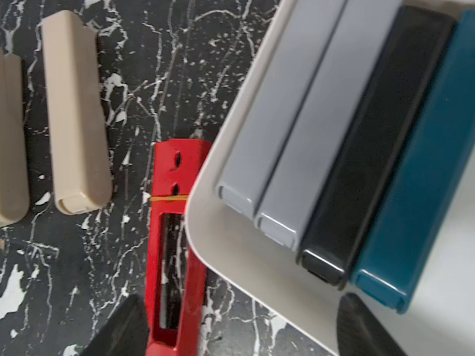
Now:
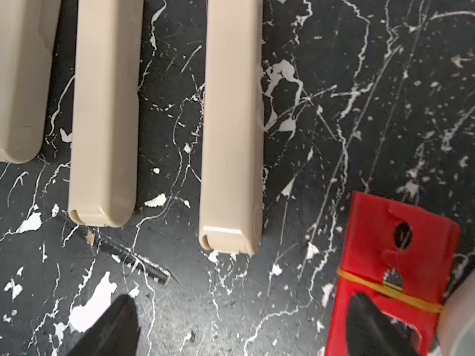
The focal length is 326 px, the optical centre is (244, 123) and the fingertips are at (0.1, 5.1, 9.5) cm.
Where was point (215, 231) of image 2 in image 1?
[66, 197]
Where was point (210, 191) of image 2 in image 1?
[58, 170]
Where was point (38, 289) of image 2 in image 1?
out of view
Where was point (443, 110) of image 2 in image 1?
[209, 76]
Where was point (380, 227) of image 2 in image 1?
[167, 159]
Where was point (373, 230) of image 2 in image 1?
[164, 164]
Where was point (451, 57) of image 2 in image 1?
[208, 41]
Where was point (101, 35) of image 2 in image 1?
out of view
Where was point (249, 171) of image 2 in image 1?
[80, 148]
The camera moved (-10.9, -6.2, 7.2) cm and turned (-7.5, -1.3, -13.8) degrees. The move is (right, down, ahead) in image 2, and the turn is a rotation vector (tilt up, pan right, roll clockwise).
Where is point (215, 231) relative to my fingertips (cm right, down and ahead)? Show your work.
In image 1: (66, 197)
Lens distortion: small
Without the rotation = (66, 197) rotated by (7.5, 1.3, 13.8) degrees = (70, 111)
Disparity in x = 70 − 215 = -145 px
Pixels from centre = 70 − 244 = -174 px
Depth = (focal length × move right − pixels from centre × move ahead) / disparity = (326 × (-10.9) − (-174) × 7.2) / (-145) = (-3553.4 − (-1252.8)) / (-145) = -2300.6 / (-145) = 15.9 cm
Right of the camera ≈ -1.4 cm
Down from the camera ≈ 4.9 cm
From the fingertips = (right, down, depth) − fingertips = (-1.4, 4.9, 15.9) − (0.1, 5.1, 9.5) = (-1.5, -0.2, 6.4) cm
Between the fingers? no
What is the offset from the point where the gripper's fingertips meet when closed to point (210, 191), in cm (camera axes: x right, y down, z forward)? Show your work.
In image 1: (58, 170)
Lens distortion: small
Without the rotation = (58, 170) rotated by (7.5, 1.3, 13.8) degrees = (67, 83)
Disparity in x = 67 − 210 = -143 px
Pixels from centre = 67 − 244 = -177 px
Depth = (focal length × move right − pixels from centre × move ahead) / disparity = (326 × (-10.9) − (-177) × 7.2) / (-143) = (-3553.4 − (-1274.4)) / (-143) = -2279 / (-143) = 15.9 cm
Right of the camera ≈ -1.7 cm
Down from the camera ≈ 3.1 cm
From the fingertips = (right, down, depth) − fingertips = (-1.7, 3.1, 15.9) − (0.1, 5.1, 9.5) = (-1.8, -2.0, 6.4) cm
Between the fingers? no
